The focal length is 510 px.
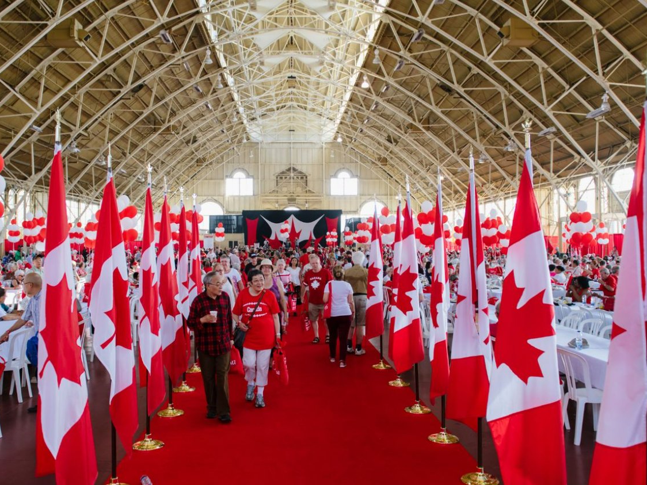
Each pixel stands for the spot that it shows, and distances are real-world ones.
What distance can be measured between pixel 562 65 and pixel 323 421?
12.8 metres

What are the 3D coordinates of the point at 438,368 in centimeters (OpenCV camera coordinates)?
(92, 102, 422)

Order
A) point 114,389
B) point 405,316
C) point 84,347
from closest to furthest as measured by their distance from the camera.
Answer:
point 114,389
point 405,316
point 84,347

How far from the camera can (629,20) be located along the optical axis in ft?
36.4

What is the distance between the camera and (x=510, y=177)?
72.1 ft

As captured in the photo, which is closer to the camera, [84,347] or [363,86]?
[84,347]

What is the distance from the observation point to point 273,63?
764 inches

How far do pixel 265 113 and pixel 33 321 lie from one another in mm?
22416

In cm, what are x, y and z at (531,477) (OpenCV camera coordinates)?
(102, 116, 260)

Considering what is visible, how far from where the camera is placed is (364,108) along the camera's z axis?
70.4 feet

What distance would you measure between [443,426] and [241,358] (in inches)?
100.0

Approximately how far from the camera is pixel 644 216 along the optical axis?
6.57 feet

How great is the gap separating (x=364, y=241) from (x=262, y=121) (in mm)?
11483

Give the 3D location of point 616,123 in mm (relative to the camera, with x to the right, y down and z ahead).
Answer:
(8568, -3499, 15642)

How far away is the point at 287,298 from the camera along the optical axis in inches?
361

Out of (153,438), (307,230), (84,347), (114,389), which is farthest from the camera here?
(307,230)

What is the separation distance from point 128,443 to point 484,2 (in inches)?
500

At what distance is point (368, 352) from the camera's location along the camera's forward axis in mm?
7346

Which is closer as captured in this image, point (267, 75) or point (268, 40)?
point (268, 40)

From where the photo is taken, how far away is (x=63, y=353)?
2607 mm

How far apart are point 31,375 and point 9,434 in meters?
1.92

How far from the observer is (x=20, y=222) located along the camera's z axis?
74.5ft
